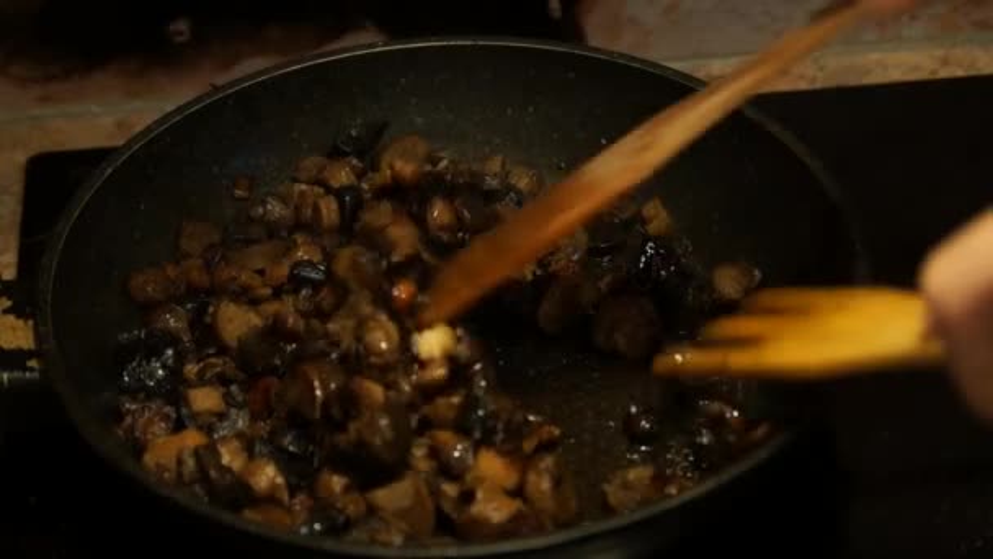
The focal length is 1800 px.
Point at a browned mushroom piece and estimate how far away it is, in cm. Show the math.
Pixel: (551, 491)
Edges: (534, 456), (565, 523)
Size in pixels = √((565 − 534)² + (523 − 456)²) = 74 px
Physical size ≈ 2.8 cm
Distance = focal length × physical size ÷ size in pixels = 1800 × 2.8 ÷ 74 = 68.1 cm
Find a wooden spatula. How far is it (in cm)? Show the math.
Pixel: (812, 335)
Edges: (655, 358), (926, 326)
Size in pixels = √((926 − 655)² + (358 − 326)²) = 273 px
Physical size ≈ 9.0 cm
Distance = focal length × physical size ÷ size in pixels = 1800 × 9.0 ÷ 273 = 59.3 cm
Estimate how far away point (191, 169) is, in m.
0.80
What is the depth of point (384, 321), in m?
0.71
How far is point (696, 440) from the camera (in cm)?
71.1
